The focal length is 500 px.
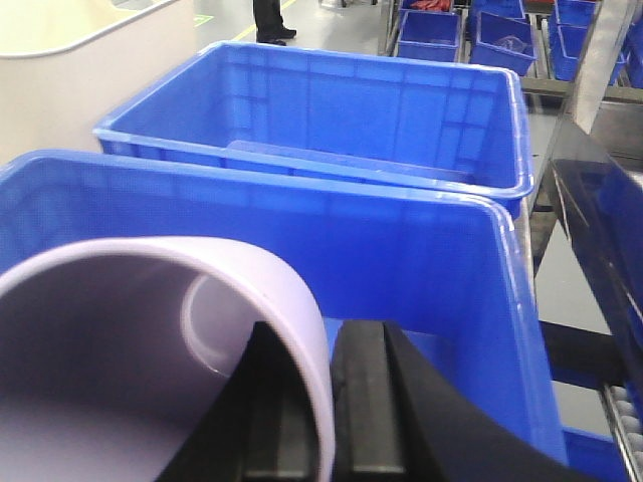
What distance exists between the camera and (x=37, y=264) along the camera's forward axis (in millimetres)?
96

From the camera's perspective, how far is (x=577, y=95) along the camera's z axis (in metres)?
0.630

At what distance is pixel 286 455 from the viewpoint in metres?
0.081

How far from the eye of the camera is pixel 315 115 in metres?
0.728

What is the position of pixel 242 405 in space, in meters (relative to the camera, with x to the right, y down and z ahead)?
(-0.014, 0.033, 0.089)

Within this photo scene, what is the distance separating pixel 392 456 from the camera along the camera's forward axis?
2.74 inches

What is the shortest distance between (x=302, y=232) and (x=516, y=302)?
0.627 feet

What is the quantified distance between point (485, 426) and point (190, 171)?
1.237 ft

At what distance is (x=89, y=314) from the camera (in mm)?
136

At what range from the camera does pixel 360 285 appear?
45.9 cm

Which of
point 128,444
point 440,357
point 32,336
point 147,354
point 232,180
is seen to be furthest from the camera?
point 440,357

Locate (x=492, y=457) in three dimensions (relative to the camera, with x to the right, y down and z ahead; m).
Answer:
(0.024, 0.033, 0.070)

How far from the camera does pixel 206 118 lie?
68.5 centimetres

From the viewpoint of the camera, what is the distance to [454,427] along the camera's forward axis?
77mm

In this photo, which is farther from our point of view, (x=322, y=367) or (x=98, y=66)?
(x=98, y=66)

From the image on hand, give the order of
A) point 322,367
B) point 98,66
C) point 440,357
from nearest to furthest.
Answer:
1. point 322,367
2. point 440,357
3. point 98,66

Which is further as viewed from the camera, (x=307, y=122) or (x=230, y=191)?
(x=307, y=122)

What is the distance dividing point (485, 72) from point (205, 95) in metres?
0.369

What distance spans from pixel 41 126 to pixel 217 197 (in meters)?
0.227

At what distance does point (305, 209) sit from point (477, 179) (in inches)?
13.52

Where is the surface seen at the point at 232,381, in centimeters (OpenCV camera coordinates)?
(-1.7, 3.0, 9.5)

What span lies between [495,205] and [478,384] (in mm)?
136

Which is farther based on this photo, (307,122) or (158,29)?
(307,122)
